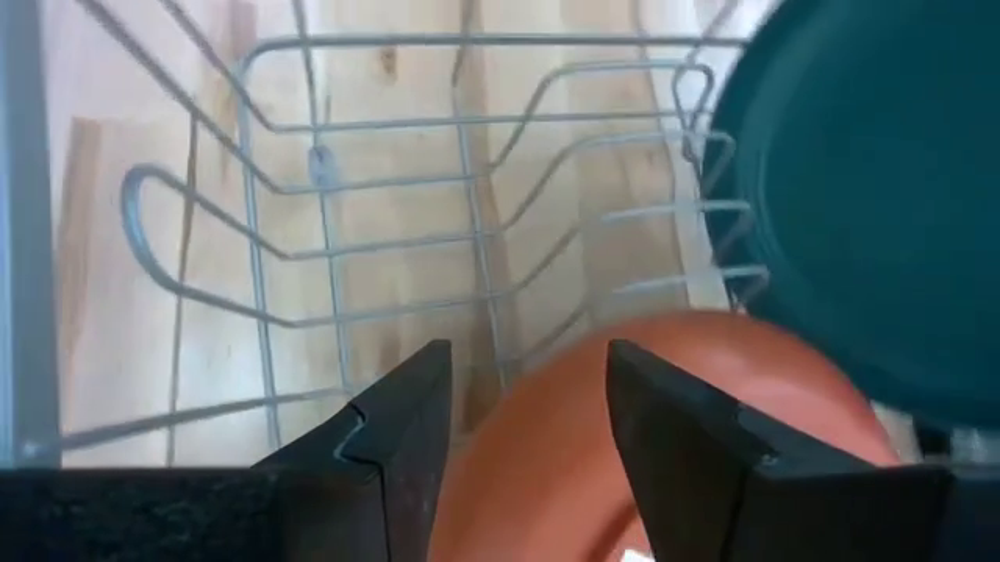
> In the image, does the dark green top plate at pixel (860, 108) appear up or down from the silver rack at pixel (33, 442)?
up
> The dark green top plate at pixel (860, 108) is where the silver rack at pixel (33, 442) has to end up. Which way does it move, left or right?
right
